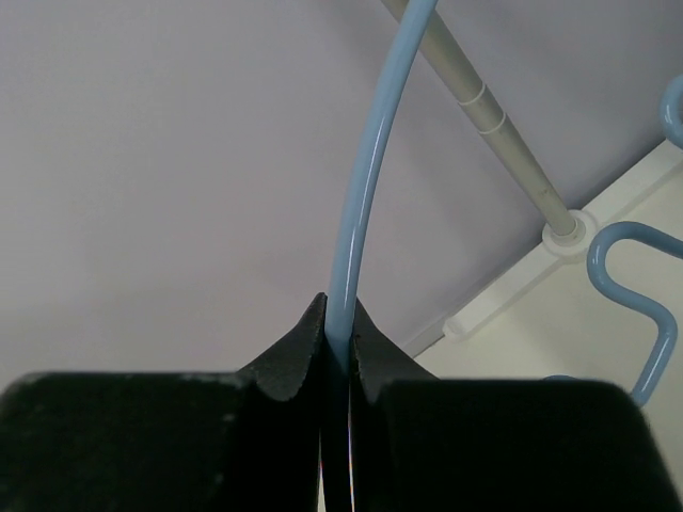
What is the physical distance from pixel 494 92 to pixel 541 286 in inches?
9.92

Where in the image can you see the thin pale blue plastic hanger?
(368,181)

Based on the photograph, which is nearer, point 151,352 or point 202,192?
point 202,192

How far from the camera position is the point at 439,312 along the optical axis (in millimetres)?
557

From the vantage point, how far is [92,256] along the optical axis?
1.079 ft

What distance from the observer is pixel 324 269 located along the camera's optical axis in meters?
0.427

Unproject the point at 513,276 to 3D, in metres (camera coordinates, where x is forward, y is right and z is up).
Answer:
(0.499, 0.205, -0.026)

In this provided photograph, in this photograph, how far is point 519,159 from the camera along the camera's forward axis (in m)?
0.338

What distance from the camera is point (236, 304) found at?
1.380 feet

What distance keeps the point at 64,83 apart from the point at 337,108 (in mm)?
173

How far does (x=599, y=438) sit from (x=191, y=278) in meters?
0.382

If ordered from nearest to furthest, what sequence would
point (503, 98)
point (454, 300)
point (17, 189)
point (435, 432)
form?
1. point (435, 432)
2. point (17, 189)
3. point (503, 98)
4. point (454, 300)

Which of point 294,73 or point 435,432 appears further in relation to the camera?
point 294,73

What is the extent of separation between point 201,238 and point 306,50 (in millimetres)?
172

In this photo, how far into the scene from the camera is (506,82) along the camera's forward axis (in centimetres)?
34.4

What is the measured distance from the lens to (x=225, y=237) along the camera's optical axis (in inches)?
14.13

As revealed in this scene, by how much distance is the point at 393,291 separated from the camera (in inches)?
19.42

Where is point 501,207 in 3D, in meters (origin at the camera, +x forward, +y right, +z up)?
(0.453, 0.172, 0.052)
